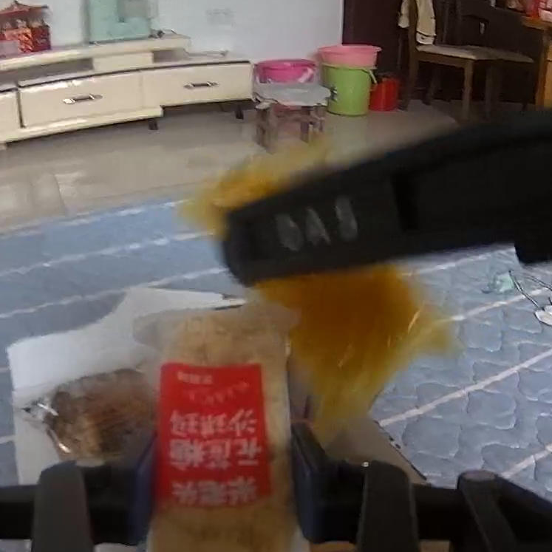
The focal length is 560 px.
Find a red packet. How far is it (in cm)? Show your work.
Pixel: (212, 420)
Opposite edges: (157, 435), (266, 435)
Apparent span = 266 − 157 = 109 px
Physical span ≈ 2.6 cm
Distance from the camera = focal length × physical span / apparent span = 560 × 2.6 / 109 = 13.4 cm
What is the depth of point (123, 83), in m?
2.354
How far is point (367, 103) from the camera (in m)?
2.790
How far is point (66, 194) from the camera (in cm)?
189.8
